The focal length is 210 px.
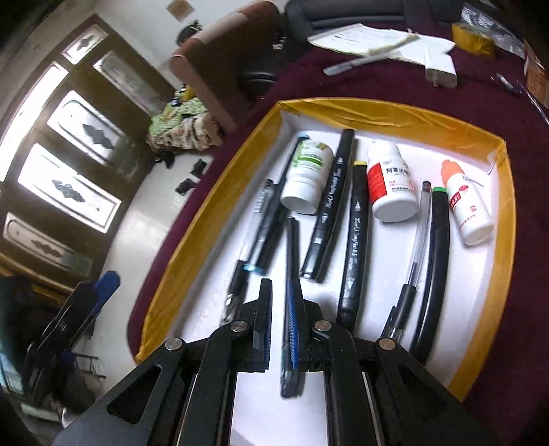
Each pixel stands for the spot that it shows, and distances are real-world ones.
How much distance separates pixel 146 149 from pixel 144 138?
15.1cm

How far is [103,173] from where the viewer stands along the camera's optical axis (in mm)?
1907

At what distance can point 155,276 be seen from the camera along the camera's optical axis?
23.4 cm

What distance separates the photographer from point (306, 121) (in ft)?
0.645

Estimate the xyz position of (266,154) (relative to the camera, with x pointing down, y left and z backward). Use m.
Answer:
(-0.081, 0.010, -0.209)

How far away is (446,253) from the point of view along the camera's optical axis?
101 mm

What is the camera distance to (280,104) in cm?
19.3

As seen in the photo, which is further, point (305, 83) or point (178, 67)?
point (178, 67)

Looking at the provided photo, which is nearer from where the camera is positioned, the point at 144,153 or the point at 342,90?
the point at 342,90

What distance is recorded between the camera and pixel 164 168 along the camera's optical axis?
219.1cm

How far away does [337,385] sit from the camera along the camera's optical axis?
0.160 feet

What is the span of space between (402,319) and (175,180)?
2.162 metres

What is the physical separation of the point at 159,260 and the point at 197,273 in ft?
0.295

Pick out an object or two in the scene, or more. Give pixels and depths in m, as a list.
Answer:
- yellow-rimmed tray [377,113]: 0.141 m
- black pen [291,247]: 0.160 m
- green-label bottle [306,177]: 0.151 m

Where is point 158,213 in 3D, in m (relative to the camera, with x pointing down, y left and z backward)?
(-0.184, 1.161, -1.842)

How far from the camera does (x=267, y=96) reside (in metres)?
0.282

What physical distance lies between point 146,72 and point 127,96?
43.5 centimetres

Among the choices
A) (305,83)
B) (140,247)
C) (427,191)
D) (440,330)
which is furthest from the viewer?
(140,247)
